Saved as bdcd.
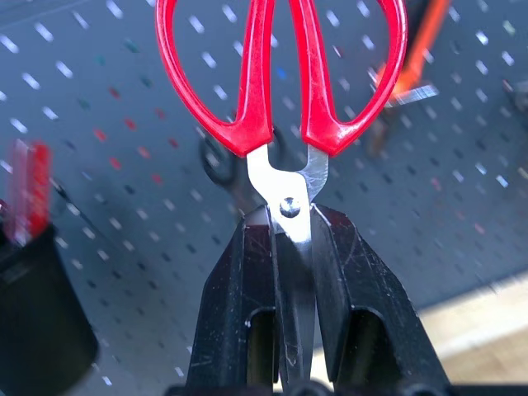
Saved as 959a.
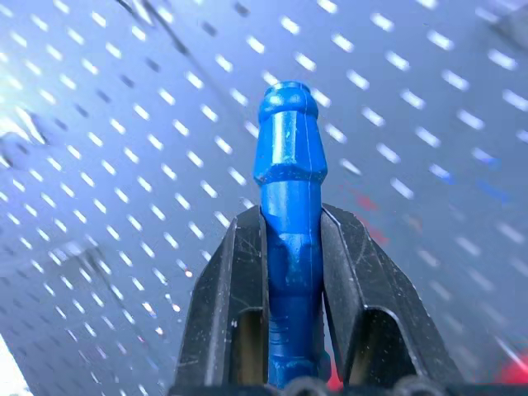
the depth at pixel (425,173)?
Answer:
From where the picture was taken, pixel (425,173) is about 18.9 cm away.
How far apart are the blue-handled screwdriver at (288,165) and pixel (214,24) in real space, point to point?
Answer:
A straight line from the blue-handled screwdriver at (288,165) to pixel (214,24) would be 14.5 cm long.
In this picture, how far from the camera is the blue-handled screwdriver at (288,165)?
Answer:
The depth at the blue-handled screwdriver at (288,165) is 9.1 cm.
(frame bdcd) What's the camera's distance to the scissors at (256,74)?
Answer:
The depth of the scissors at (256,74) is 9.7 cm.
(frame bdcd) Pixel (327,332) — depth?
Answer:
The depth at pixel (327,332) is 7.3 cm.
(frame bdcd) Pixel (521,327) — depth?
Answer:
Looking through the camera, pixel (521,327) is about 34.1 cm away.
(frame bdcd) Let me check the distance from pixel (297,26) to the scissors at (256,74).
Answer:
The scissors at (256,74) lie at a distance from pixel (297,26) of about 2.0 cm.
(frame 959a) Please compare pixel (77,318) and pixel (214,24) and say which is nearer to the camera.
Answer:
Looking at pixel (77,318) and pixel (214,24), the camera sits closer to pixel (214,24).
